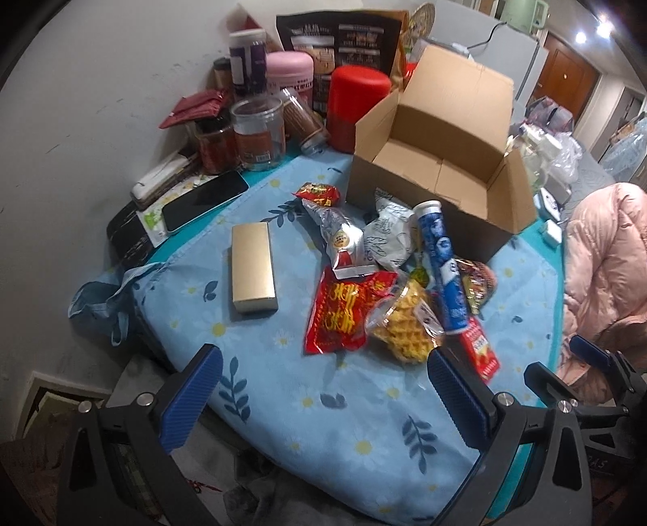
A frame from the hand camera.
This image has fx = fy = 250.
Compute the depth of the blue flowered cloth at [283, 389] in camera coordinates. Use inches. Around 9.0 inches.
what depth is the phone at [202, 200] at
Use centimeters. Approximately 33.9 centimeters.
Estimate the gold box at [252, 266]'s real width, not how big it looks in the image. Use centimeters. 4.5 centimeters or so.
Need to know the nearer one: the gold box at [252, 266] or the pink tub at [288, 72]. The closer one is the gold box.
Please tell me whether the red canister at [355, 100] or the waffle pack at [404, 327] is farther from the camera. The red canister is deeper.
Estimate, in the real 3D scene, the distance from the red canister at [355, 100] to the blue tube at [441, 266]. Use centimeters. That's roughly 28.2 centimeters.
